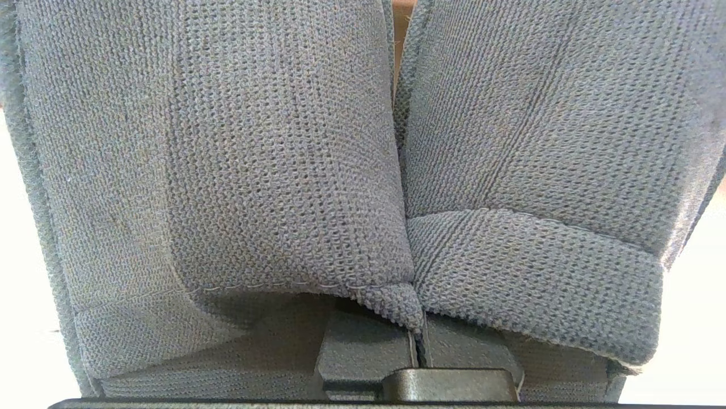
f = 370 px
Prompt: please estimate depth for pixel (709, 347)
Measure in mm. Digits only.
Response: 702

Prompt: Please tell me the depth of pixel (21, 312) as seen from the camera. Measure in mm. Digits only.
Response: 644

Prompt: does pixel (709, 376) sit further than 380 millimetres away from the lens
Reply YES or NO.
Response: YES

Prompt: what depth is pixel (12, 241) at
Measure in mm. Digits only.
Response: 704

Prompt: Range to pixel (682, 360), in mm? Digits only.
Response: 685

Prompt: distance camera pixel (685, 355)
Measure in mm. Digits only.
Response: 692

